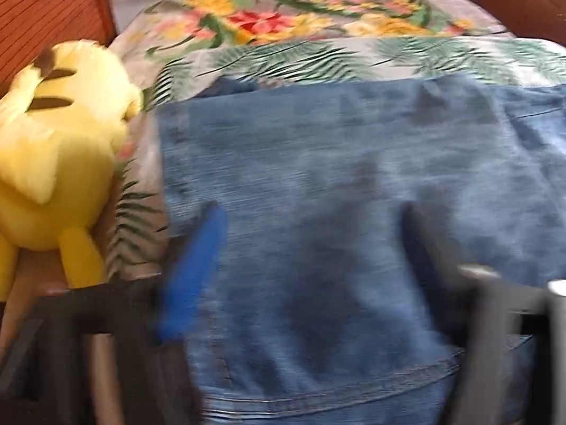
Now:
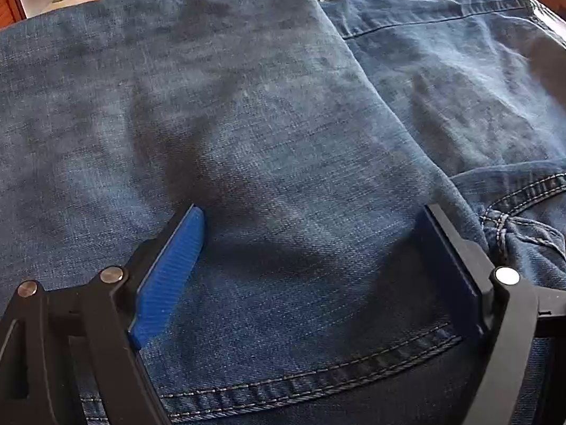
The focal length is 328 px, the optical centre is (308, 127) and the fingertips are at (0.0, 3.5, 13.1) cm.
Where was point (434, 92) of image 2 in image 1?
[554, 172]
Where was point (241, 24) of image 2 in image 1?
[455, 116]
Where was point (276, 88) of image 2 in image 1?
[489, 165]
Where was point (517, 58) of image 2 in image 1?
out of view
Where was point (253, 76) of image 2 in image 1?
[477, 156]
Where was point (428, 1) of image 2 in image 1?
[541, 94]
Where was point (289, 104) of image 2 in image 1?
[495, 176]
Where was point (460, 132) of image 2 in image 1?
out of view
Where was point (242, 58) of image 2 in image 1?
[464, 143]
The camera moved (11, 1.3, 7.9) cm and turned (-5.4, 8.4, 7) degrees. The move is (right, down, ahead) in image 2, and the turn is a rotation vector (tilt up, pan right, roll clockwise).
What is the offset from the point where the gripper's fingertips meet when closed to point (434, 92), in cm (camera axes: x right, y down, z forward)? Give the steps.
Same point in image 1: (554, 172)
Lens distortion: too large to triangulate
Depth by eye: about 18.5 cm
Right of the camera: about 7.5 cm
Down from the camera: about -2.1 cm
From the fingertips = (right, down, depth) - fingertips = (7.5, -2.1, 18.5) - (0.0, 3.5, 13.1) = (7.5, -5.6, 5.4) cm
Between the fingers? no
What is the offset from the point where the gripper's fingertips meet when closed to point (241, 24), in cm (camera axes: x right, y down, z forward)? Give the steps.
Same point in image 1: (455, 116)
Lens distortion: too large to triangulate
Depth by eye: about 16.6 cm
Right of the camera: about -3.6 cm
Down from the camera: about -5.5 cm
From the fingertips = (right, down, depth) - fingertips = (-3.6, -5.5, 16.6) - (0.0, 3.5, 13.1) = (-3.6, -9.0, 3.5) cm
Between the fingers? no
